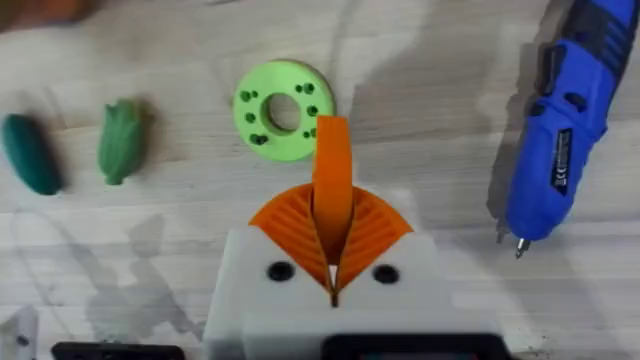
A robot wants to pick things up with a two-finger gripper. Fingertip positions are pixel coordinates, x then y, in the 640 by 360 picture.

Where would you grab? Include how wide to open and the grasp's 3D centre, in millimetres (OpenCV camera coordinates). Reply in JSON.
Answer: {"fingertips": [[98, 136], [160, 161]], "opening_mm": 70, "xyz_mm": [-200, -26, 375]}

